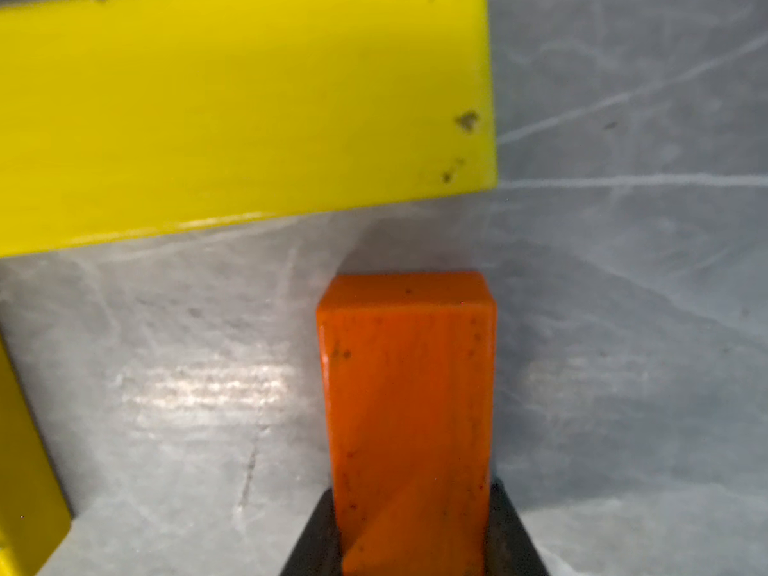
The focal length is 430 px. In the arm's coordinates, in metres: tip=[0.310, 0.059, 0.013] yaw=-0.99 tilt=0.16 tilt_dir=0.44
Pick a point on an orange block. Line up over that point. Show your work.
Orange block: pixel (408, 370)
Where the gripper would land: (419, 512)
Error right in the picture: about -0.003 m
Error up in the picture: about 0.040 m
Picture right, in the arm's axes = (cos(yaw), sin(yaw)) = (cos(-0.99), sin(-0.99)) = (0.549, -0.836)
Picture up, in the arm's axes = (-sin(yaw), cos(yaw)) = (0.836, 0.549)
Move = error right * picture right + error up * picture up = -0.003 * (0.549, -0.836) + 0.040 * (0.836, 0.549) = (0.032, 0.024) m
Target = tip + move = (0.310, 0.059) + (0.032, 0.024) = (0.342, 0.083) m
Distance to move = sqrt(0.032^2 + 0.024^2) = 0.040 m
Lined up before moving (within 0.02 m)? 0.040 >= 0.02, so no
